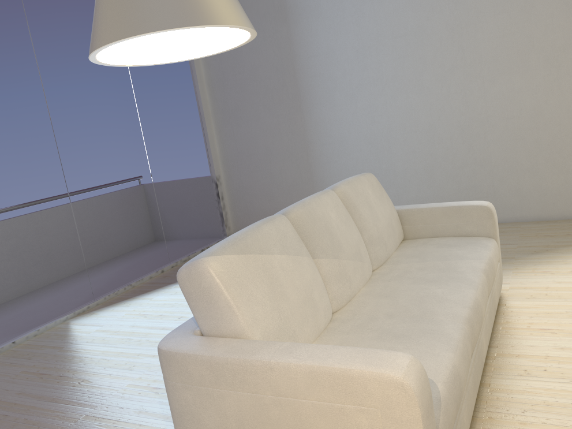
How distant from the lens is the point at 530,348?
2430 mm

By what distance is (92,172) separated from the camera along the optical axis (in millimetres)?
4398

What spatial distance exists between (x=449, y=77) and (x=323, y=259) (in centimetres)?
310

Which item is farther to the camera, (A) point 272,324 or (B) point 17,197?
(B) point 17,197

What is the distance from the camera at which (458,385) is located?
1662 mm

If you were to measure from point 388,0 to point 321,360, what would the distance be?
4.19 meters

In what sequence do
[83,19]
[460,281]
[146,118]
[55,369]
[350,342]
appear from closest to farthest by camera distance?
[350,342] → [460,281] → [55,369] → [83,19] → [146,118]

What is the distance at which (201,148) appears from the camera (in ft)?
19.0

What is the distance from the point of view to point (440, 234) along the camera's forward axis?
3.21m

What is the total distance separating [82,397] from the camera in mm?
2698

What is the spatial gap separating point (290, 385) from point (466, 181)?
12.6ft

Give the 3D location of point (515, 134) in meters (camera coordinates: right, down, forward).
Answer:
(2.04, -0.71, 4.54)

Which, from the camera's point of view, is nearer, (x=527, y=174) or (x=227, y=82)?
(x=527, y=174)

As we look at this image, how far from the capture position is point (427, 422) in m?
1.33

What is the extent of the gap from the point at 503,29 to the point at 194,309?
3.92 meters

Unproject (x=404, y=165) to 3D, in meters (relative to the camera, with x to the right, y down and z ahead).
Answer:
(1.17, -0.48, 5.04)

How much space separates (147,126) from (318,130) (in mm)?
1733

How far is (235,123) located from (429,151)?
218cm

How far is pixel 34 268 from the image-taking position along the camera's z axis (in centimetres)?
386

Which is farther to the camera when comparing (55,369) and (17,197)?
(17,197)

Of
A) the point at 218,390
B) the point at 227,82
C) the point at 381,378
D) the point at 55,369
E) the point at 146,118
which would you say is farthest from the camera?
the point at 227,82

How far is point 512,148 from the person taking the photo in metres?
4.57

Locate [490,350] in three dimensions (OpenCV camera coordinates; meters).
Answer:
(0.99, 0.66, 2.47)
